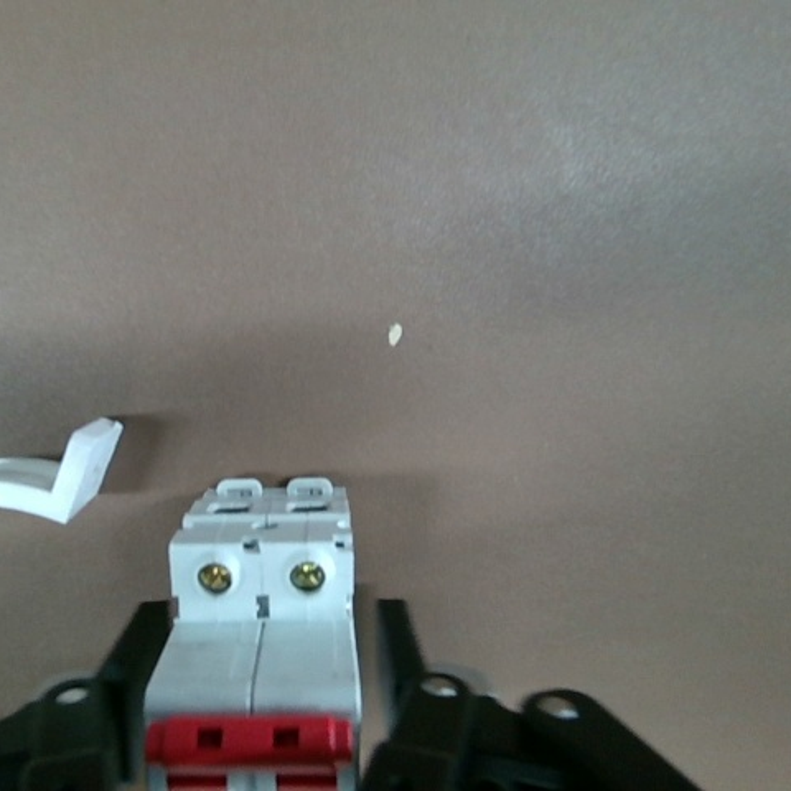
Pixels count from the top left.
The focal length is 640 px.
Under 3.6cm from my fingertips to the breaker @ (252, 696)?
no
